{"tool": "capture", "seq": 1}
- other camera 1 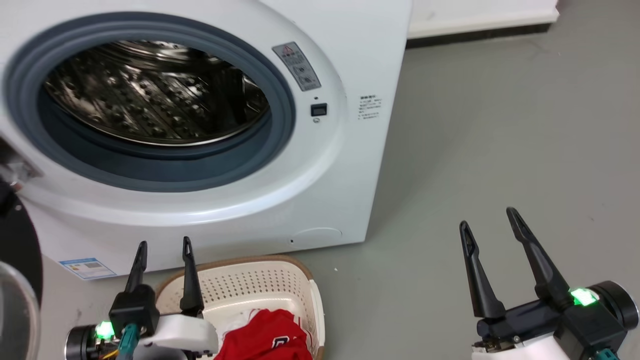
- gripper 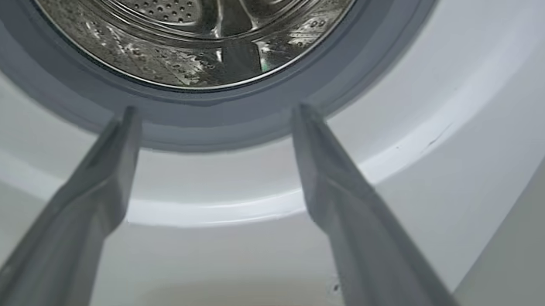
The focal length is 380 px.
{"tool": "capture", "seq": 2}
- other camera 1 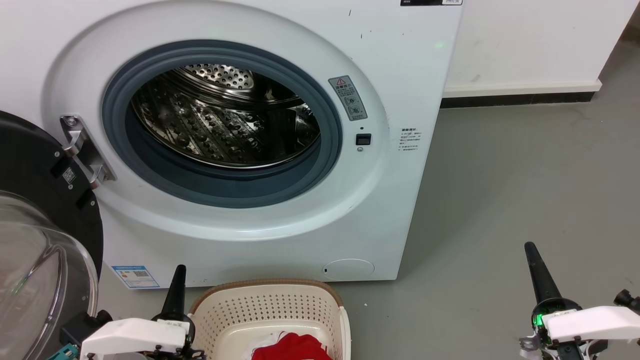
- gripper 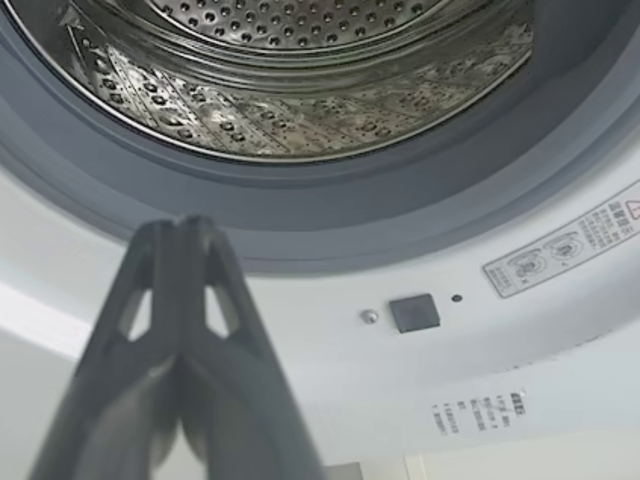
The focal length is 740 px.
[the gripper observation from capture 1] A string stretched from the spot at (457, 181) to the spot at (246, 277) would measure 251 millimeters.
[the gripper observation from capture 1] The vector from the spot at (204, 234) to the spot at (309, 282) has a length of 161 millimeters.
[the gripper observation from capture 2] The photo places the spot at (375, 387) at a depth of 426 millimeters.
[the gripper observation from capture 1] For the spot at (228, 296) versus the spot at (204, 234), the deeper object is the spot at (228, 296).
